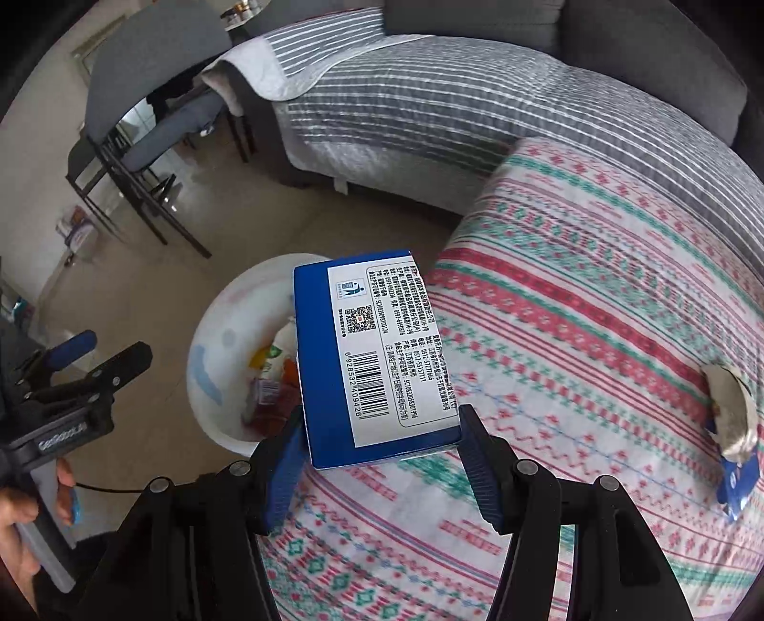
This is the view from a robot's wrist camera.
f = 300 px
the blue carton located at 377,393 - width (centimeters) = 5.4
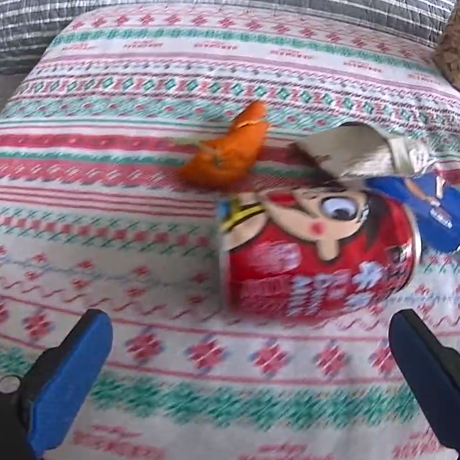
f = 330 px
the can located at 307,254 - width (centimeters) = 5.5
